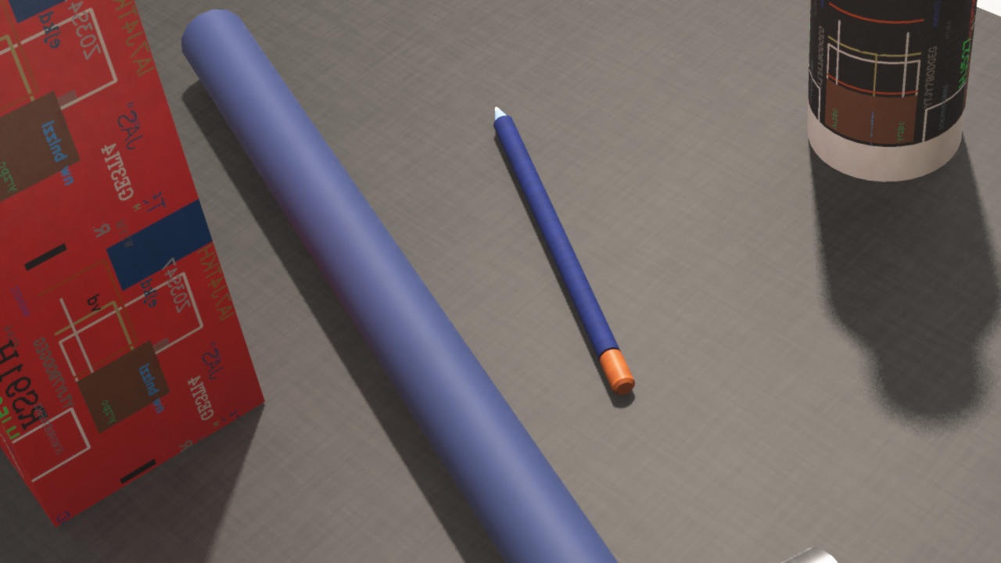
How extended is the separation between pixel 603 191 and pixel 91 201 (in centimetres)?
18.9

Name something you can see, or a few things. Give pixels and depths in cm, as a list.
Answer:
- pen [565, 256]: 52.5 cm

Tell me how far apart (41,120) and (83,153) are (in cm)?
1.6

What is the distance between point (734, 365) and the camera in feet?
1.63

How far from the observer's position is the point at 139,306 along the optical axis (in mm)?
454

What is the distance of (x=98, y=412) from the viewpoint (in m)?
0.47

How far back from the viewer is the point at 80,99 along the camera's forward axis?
40.5 cm

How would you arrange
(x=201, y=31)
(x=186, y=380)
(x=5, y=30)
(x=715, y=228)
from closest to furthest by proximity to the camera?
(x=5, y=30) < (x=186, y=380) < (x=715, y=228) < (x=201, y=31)

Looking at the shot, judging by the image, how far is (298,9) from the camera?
643 millimetres

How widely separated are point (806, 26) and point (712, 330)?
150mm

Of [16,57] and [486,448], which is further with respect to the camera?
[486,448]

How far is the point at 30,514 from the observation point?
0.49 m

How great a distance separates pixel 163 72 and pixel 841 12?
0.26m

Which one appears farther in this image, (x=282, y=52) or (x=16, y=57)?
(x=282, y=52)

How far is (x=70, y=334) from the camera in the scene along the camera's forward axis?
1.457 ft

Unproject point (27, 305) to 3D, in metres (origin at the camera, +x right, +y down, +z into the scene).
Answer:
(-0.121, 0.006, 0.430)

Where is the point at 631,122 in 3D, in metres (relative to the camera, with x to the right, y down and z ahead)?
(0.045, -0.055, 0.577)

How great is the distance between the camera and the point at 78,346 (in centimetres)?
44.8
